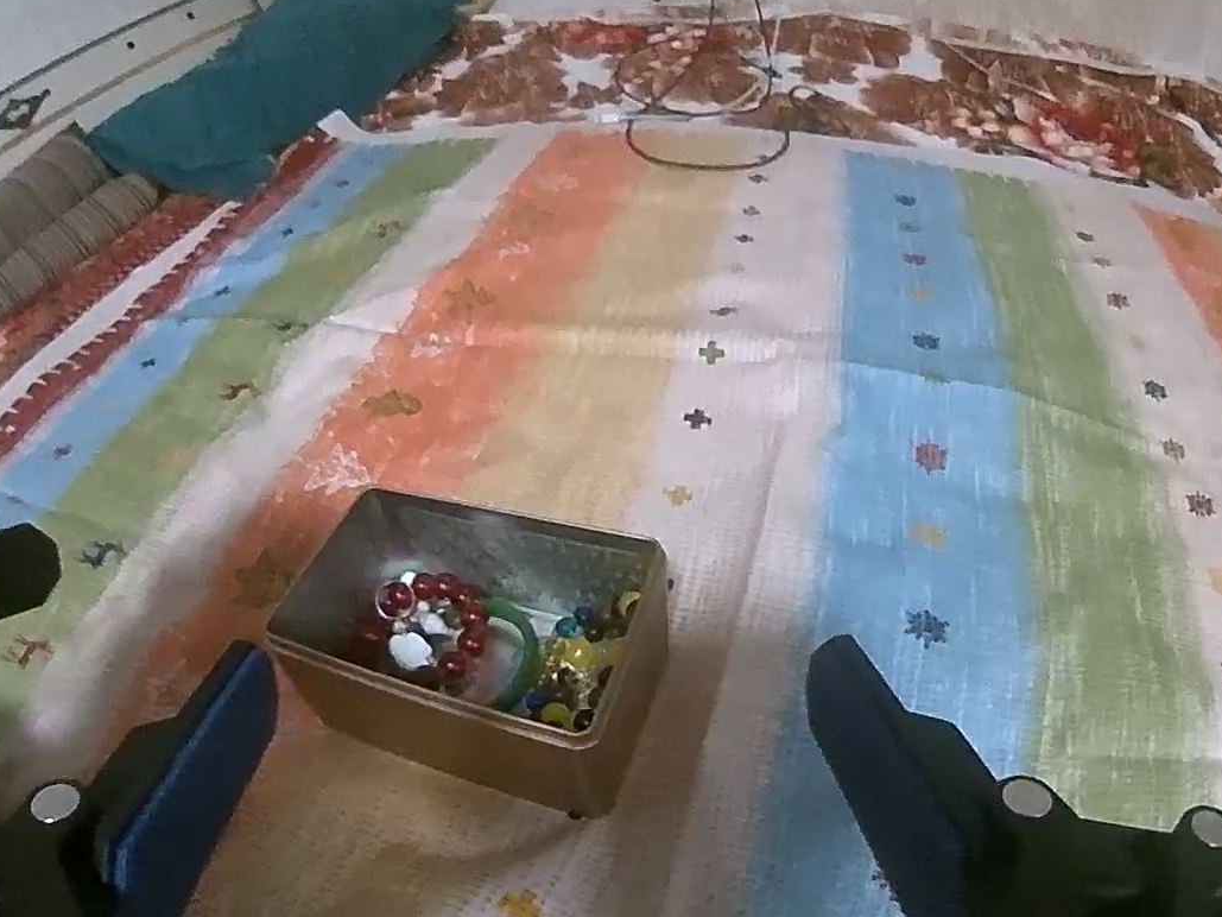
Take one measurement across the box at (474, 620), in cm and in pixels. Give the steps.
Real size ≈ 10.7 cm
Endpoints: (426, 764), (510, 513)
Size in the image = √((510 - 426)² + (764 - 513)²) = 265 px
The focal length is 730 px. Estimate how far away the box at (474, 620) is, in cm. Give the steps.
Depth = focal length · real size / size in the image = 730 · 10.7 / 265 = 29.5 cm
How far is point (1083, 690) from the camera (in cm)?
25.1
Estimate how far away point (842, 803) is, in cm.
24.2
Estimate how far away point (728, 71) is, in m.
0.82
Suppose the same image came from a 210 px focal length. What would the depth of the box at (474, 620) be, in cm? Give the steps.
Depth = focal length · real size / size in the image = 210 · 10.7 / 265 = 8.5 cm
